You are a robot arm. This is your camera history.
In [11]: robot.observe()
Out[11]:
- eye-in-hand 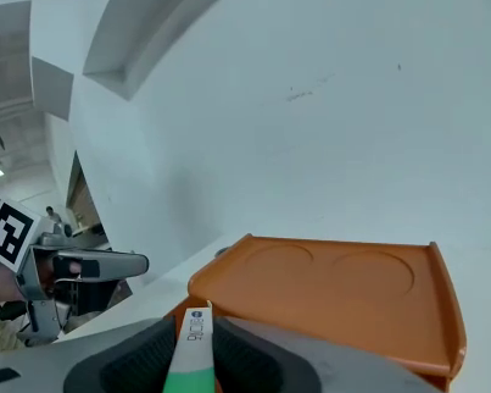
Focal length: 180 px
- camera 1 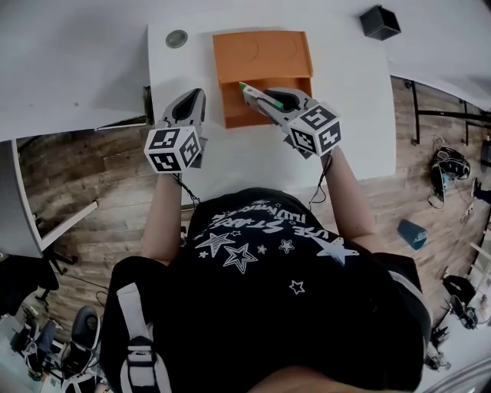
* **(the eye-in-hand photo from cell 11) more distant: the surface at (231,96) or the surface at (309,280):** The surface at (231,96).
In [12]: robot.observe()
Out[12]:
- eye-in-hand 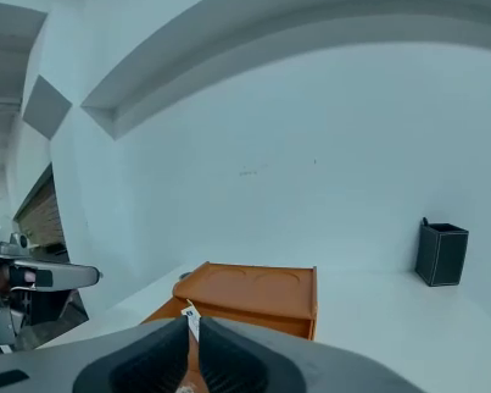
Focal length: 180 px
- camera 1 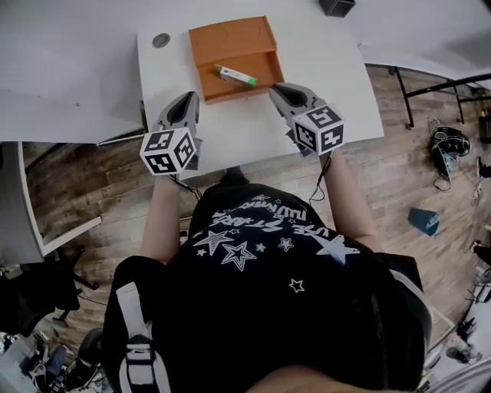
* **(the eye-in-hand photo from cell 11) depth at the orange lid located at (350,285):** 0.167 m.
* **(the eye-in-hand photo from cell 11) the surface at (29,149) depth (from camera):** 2.333 m.
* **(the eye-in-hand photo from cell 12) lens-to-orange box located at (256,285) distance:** 0.330 m.
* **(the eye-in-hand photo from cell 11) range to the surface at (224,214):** 0.537 m.
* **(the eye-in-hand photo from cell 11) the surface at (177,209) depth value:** 0.664 m.
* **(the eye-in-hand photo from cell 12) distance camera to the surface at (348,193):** 0.466 m.
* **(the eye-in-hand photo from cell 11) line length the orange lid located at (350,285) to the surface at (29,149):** 5.391 m.
